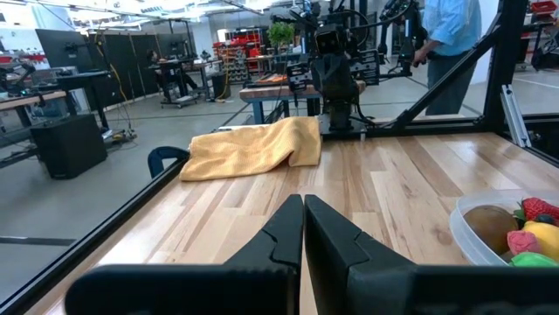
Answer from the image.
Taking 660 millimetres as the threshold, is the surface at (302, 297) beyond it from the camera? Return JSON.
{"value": false}

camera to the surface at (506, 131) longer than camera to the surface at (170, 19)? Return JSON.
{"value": false}

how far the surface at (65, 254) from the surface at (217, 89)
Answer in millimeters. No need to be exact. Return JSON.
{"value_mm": 4893}

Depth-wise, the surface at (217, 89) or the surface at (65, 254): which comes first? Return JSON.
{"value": "surface at (65, 254)"}

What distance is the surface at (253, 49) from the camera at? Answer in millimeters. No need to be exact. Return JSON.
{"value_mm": 4802}

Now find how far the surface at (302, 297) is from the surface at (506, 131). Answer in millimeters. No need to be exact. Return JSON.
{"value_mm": 632}

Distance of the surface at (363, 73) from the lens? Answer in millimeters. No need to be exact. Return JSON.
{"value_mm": 562}

